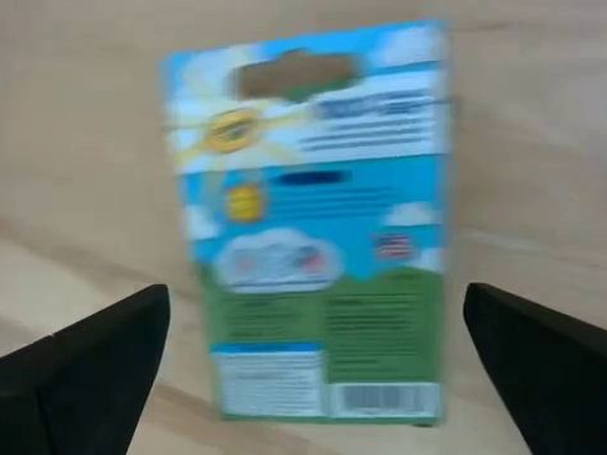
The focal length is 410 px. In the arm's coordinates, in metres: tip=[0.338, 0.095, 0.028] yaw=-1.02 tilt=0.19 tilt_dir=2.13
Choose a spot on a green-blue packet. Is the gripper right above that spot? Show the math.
Green-blue packet: at (307, 228)
Going straight down, the gripper lands at: (318, 290)
Offset right in the image: about -0.004 m
Offset up in the image: about 0.018 m
Image right, in the arm's axes = (cos(yaw), sin(yaw)) = (cos(-1.02), sin(-1.02)) = (0.523, -0.852)
Image up, in the arm's axes = (-sin(yaw), cos(yaw)) = (0.852, 0.523)
Move = offset right * image right + offset up * image up = -0.004 * (0.523, -0.852) + 0.018 * (0.852, 0.523) = (0.013, 0.013) m
Goal = tip + move = (0.338, 0.095) + (0.013, 0.013) = (0.351, 0.108) m
Length of the move = sqrt(0.013^2 + 0.013^2) = 0.018 m
Lined up (within 0.02 m)? 0.018 < 0.02, so yes
